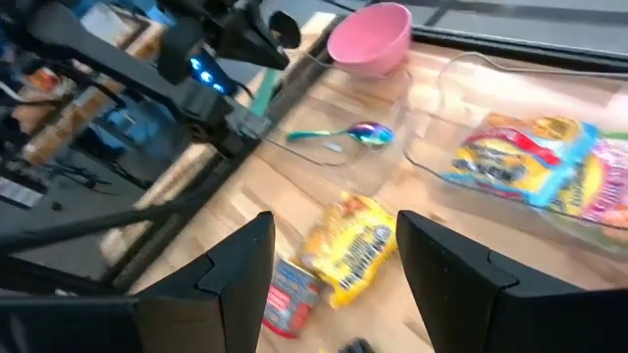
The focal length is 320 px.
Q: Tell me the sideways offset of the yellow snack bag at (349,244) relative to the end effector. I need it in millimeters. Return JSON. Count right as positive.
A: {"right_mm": 35}
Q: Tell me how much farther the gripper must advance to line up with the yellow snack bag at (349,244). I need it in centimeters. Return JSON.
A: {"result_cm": 24.3}
